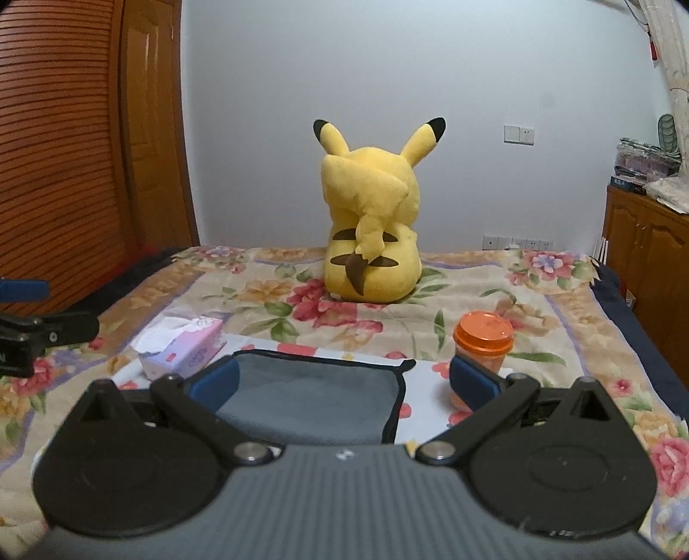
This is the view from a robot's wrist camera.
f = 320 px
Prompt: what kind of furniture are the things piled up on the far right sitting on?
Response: a wooden cabinet

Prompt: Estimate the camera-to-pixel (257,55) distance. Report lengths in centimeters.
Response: 143.4 cm

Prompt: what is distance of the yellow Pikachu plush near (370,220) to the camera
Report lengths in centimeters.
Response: 65.6 cm

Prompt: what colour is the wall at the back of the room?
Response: the back wall is white.

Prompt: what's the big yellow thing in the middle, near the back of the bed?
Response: a pikachu plush

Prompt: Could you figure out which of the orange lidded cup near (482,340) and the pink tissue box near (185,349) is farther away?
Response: the pink tissue box

